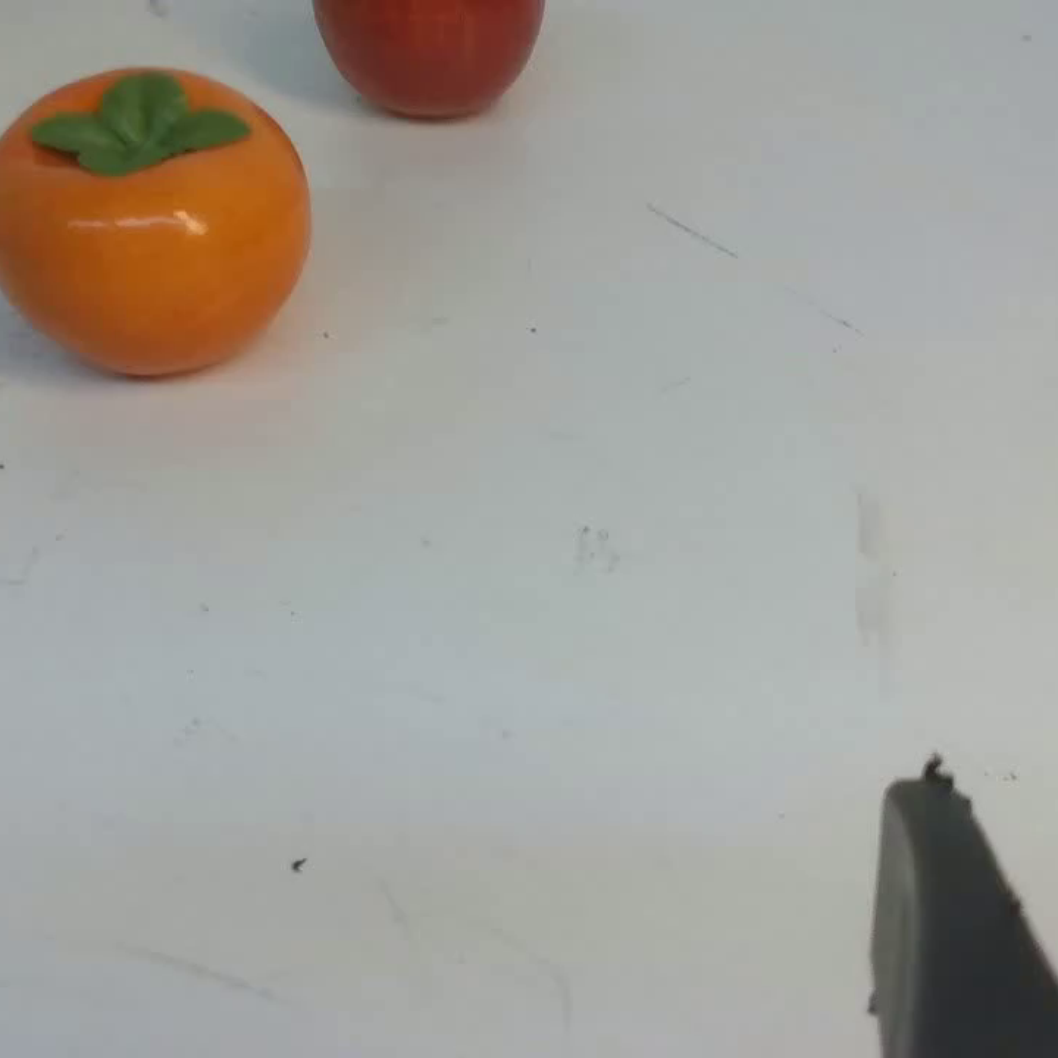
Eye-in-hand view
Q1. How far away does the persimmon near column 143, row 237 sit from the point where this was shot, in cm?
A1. 32.1

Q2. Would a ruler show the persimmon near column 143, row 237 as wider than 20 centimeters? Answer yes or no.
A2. no

